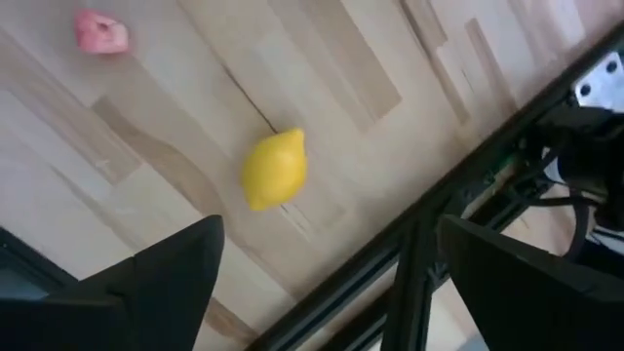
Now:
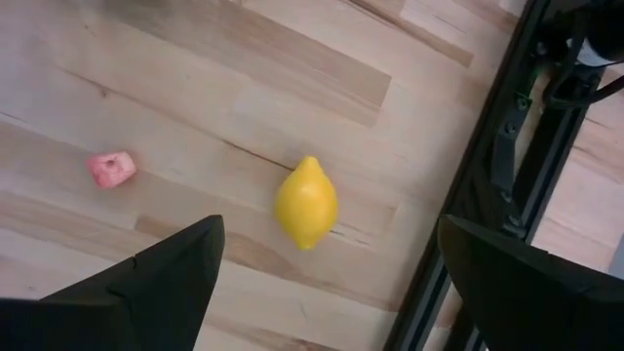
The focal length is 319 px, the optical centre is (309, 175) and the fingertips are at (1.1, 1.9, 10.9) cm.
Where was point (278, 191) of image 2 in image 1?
[255, 145]
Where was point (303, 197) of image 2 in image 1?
[277, 162]
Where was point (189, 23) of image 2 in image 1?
out of view
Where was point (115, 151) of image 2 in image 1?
[113, 18]
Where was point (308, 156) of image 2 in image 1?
[297, 128]
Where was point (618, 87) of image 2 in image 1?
[553, 203]
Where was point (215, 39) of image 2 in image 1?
out of view
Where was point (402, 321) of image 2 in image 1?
[298, 312]
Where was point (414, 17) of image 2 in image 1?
[446, 60]
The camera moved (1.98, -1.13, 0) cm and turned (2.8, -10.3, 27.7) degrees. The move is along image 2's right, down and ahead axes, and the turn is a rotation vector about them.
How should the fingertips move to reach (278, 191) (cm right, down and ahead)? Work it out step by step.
Match in image 1: (255, 145)
Lens distortion: small
Without the rotation = (255, 145) rotated by (-2.8, 10.3, -27.7) degrees = (307, 175)
Parallax in x = 307 - 278 = 29 px
Pixels from centre = 307 - 309 = -2 px
Depth = (focal length * move right - pixels from centre * move ahead) / parallax = (319 * 1.98 - (-2) * 0) / 29 = (631.62 - 0) / 29 = 631.62 / 29 = 21.8 cm
Right of the camera = (x - centre x) * depth / focal length = (278 - 309) * 21.8 / 319 = -2.1 cm
Down from the camera = (y - centre y) * depth / focal length = (191 - 175) * 21.8 / 319 = 1.1 cm
From the fingertips = (right, down, depth) - fingertips = (-2.1, 1.1, 21.8) - (1.1, 1.9, 10.9) = (-3.2, -0.8, 10.9) cm
If I closed now, would that point be between the fingertips? no
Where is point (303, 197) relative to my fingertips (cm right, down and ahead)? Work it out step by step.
Match in image 1: (277, 162)
Lens distortion: small
Without the rotation = (277, 162) rotated by (-2.8, 10.3, -27.7) degrees = (334, 180)
Parallax in x = 334 - 303 = 31 px
Pixels from centre = 334 - 309 = 25 px
Depth = (focal length * move right - pixels from centre * move ahead) / parallax = (319 * 1.98 - 25 * 0) / 31 = (631.62 - 0) / 31 = 631.62 / 31 = 20.4 cm
Right of the camera = (x - centre x) * depth / focal length = (303 - 309) * 20.4 / 319 = -0.4 cm
Down from the camera = (y - centre y) * depth / focal length = (197 - 175) * 20.4 / 319 = 1.4 cm
From the fingertips = (right, down, depth) - fingertips = (-0.4, 1.4, 20.4) - (1.1, 1.9, 10.9) = (-1.5, -0.5, 9.5) cm
If I closed now, would that point be between the fingertips? no
